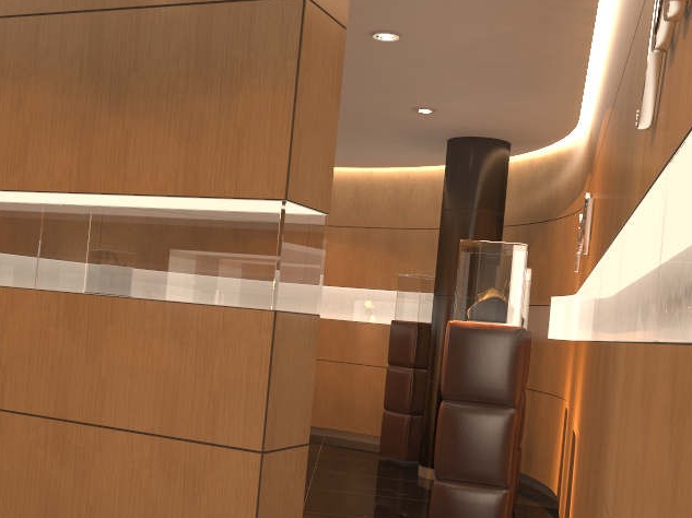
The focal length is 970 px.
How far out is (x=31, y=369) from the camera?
3887 millimetres

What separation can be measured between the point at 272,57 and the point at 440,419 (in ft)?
9.94

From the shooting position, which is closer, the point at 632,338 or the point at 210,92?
the point at 632,338

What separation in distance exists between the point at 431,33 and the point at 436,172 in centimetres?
517

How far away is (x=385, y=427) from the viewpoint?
1043 centimetres

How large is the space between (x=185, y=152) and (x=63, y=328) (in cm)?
88

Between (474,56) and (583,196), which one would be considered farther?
(583,196)

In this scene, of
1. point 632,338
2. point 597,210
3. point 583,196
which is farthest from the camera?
point 583,196

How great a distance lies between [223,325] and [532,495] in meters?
6.12

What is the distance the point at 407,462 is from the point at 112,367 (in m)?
6.88

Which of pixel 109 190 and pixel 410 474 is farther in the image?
pixel 410 474

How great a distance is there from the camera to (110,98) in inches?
152

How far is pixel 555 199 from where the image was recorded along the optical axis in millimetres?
9562

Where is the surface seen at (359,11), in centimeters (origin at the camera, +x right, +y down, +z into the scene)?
(7, -150, 596)

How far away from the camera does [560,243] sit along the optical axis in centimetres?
932

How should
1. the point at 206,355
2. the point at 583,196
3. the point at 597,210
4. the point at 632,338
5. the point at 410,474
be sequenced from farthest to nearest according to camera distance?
1. the point at 410,474
2. the point at 583,196
3. the point at 597,210
4. the point at 206,355
5. the point at 632,338

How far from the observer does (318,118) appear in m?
3.73

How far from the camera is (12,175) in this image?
4013 mm

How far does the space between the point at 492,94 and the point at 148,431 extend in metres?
4.93

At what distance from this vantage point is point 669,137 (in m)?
2.22

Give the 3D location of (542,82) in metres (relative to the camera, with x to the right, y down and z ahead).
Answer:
(1.43, -1.29, 7.29)

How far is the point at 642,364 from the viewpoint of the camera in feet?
7.70

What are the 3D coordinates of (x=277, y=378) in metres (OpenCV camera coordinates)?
(-0.25, 0.44, 3.53)
